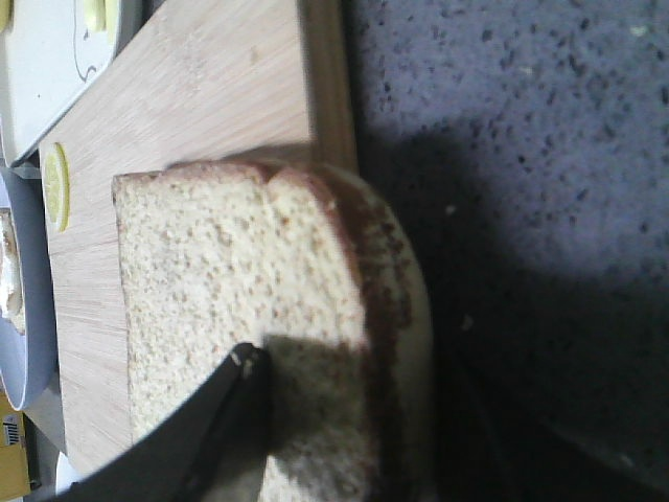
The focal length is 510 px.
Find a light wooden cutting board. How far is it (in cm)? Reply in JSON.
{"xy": [220, 78], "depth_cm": 17.1}
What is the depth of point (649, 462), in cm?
9.4
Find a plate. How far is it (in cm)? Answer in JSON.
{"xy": [26, 355], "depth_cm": 41.4}
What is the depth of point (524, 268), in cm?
11.0
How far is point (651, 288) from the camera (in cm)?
9.2
